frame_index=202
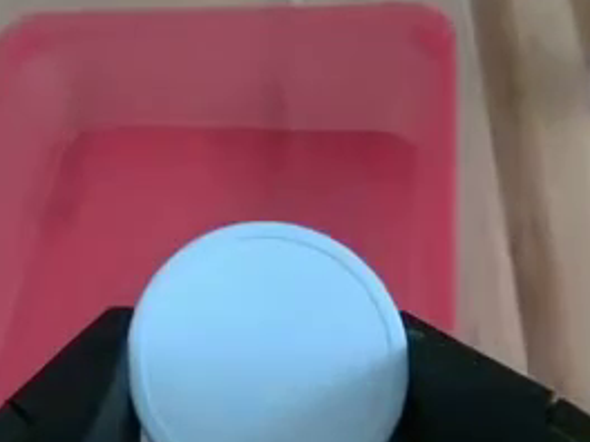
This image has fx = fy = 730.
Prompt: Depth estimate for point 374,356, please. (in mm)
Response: Relative to the camera, point 374,356 sits at a depth of 88 mm.

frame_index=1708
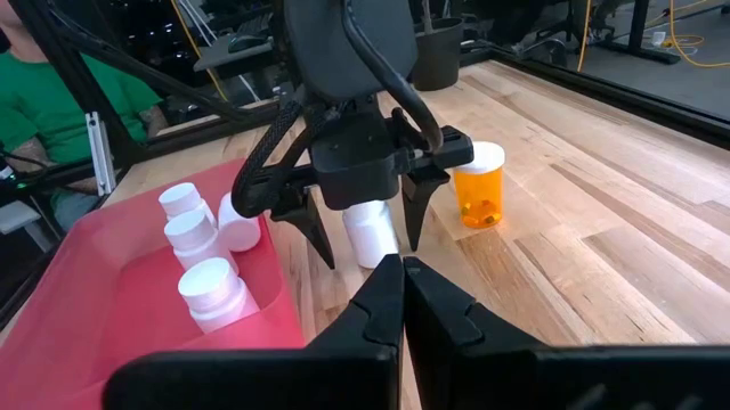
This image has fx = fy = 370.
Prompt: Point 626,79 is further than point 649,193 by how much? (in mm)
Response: The distance from the camera to point 626,79 minus the distance to point 649,193 comes out to 2379 mm.

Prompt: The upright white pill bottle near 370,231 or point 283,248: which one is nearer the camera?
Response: When the upright white pill bottle near 370,231 and point 283,248 are compared by distance to the camera, the closer is the upright white pill bottle near 370,231.

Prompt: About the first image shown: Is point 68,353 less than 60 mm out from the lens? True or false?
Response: False.

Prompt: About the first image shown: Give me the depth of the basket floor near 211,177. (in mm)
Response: Along the camera's viewing axis, the basket floor near 211,177 is 326 mm out.

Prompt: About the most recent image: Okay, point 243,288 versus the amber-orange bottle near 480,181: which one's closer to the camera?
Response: Between the amber-orange bottle near 480,181 and point 243,288, the nearer to the camera turns out to be point 243,288.

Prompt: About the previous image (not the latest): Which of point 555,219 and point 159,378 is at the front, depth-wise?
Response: Between point 555,219 and point 159,378, the lens is nearest to point 159,378.

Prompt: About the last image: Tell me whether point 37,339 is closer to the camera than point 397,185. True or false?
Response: False.

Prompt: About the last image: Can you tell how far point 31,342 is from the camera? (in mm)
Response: Relative to the camera, point 31,342 sits at a depth of 262 mm.

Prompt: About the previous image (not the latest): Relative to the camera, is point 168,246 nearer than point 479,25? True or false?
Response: True.

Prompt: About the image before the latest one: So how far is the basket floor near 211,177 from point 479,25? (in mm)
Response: In the real scene, the basket floor near 211,177 and point 479,25 are separated by 150 mm, point to point.

